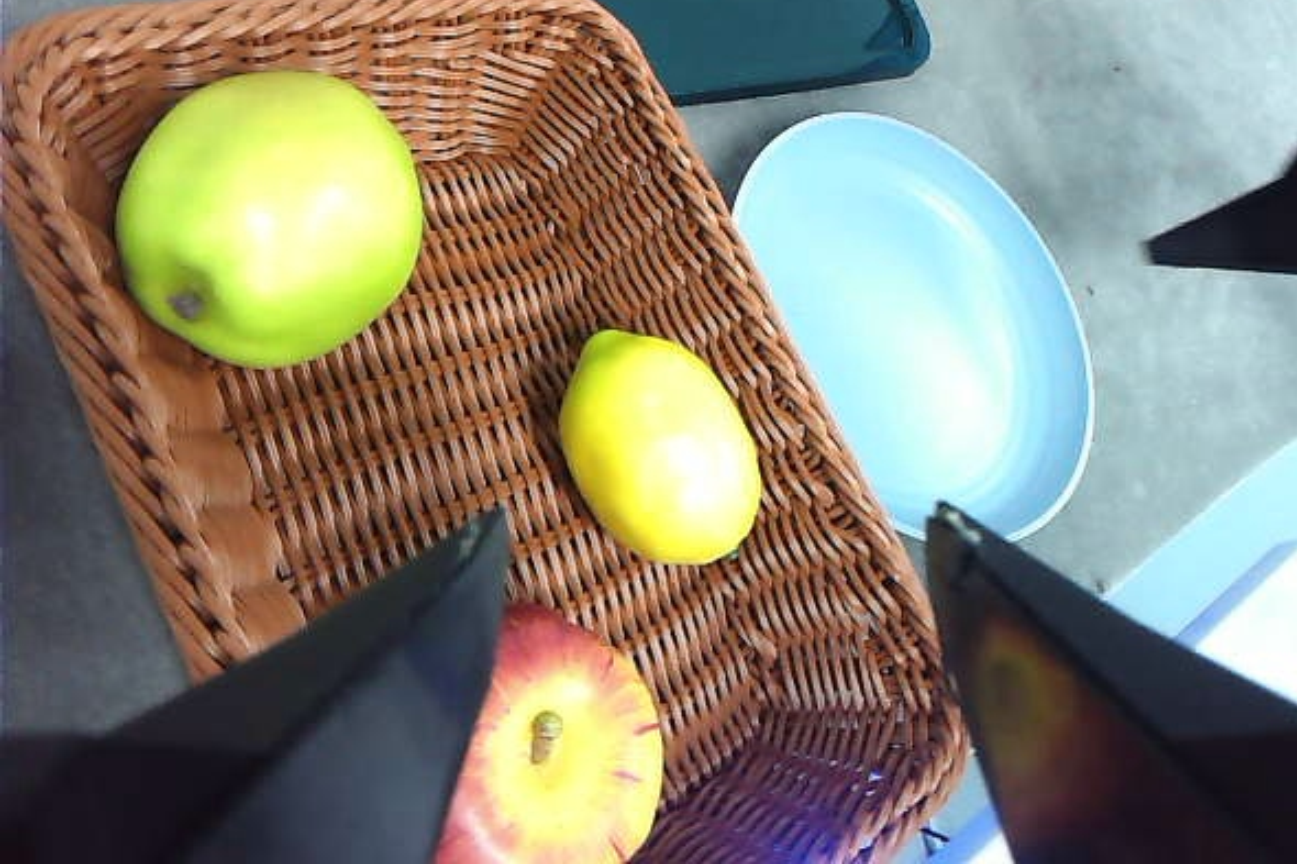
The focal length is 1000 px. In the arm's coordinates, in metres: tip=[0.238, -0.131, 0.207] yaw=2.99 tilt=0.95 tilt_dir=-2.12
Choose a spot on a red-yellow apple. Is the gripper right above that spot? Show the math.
Red-yellow apple: at (552, 763)
Spot straight below the gripper: (389, 722)
Error right in the image ≈ 0.024 m
Error up in the image ≈ -0.016 m
Image right, in the arm's axes = (cos(yaw), sin(yaw)) = (cos(2.99), sin(2.99)) = (-0.989, 0.151)
Image up, in the arm's axes = (-sin(yaw), cos(yaw)) = (-0.151, -0.989)
Move = error right · image right + error up · image up = 0.024 · (-0.989, 0.151) + (-0.016) · (-0.151, -0.989) = (-0.021, 0.019) m
Goal = tip + move = (0.238, -0.131) + (-0.021, 0.019) = (0.217, -0.112) m
Distance to move = √((-0.021)² + 0.019²) = 0.028 m
Lined up (within 0.02 m)? 0.028 ≥ 0.02, so no
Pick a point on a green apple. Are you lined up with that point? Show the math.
Green apple: at (271, 218)
Spot straight below the gripper: (389, 722)
Error right in the image ≈ -0.061 m
Error up in the image ≈ 0.104 m
Image right, in the arm's axes = (cos(yaw), sin(yaw)) = (cos(2.99), sin(2.99)) = (-0.989, 0.151)
Image up, in the arm's axes = (-sin(yaw), cos(yaw)) = (-0.151, -0.989)
Move = error right · image right + error up · image up = -0.061 · (-0.989, 0.151) + 0.104 · (-0.151, -0.989) = (0.045, -0.112) m
Goal = tip + move = (0.238, -0.131) + (0.045, -0.112) = (0.283, -0.243) m
Distance to move = √(0.045² + (-0.112)²) = 0.121 m
Lined up (within 0.02 m)? 0.121 ≥ 0.02, so no
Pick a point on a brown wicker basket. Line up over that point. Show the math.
Brown wicker basket: at (548, 227)
Spot straight below the gripper: (389, 722)
Error right in the image ≈ 0.029 m
Error up in the image ≈ 0.173 m
Image right, in the arm's axes = (cos(yaw), sin(yaw)) = (cos(2.99), sin(2.99)) = (-0.989, 0.151)
Image up, in the arm's axes = (-sin(yaw), cos(yaw)) = (-0.151, -0.989)
Move = error right · image right + error up · image up = 0.029 · (-0.989, 0.151) + 0.173 · (-0.151, -0.989) = (-0.055, -0.167) m
Goal = tip + move = (0.238, -0.131) + (-0.055, -0.167) = (0.183, -0.298) m
Distance to move = √((-0.055)² + (-0.167)²) = 0.176 m
Lined up to begin with (within 0.02 m)? 0.176 ≥ 0.02, so no
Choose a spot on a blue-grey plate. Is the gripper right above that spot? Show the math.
Blue-grey plate: at (924, 315)
Spot straight below the gripper: (389, 722)
Error right in the image ≈ 0.217 m
Error up in the image ≈ 0.191 m
Image right, in the arm's axes = (cos(yaw), sin(yaw)) = (cos(2.99), sin(2.99)) = (-0.989, 0.151)
Image up, in the arm's axes = (-sin(yaw), cos(yaw)) = (-0.151, -0.989)
Move = error right · image right + error up · image up = 0.217 · (-0.989, 0.151) + 0.191 · (-0.151, -0.989) = (-0.243, -0.156) m
Goal = tip + move = (0.238, -0.131) + (-0.243, -0.156) = (-0.005, -0.287) m
Distance to move = √((-0.243)² + (-0.156)²) = 0.289 m
Lined up (within 0.02 m)? 0.289 ≥ 0.02, so no
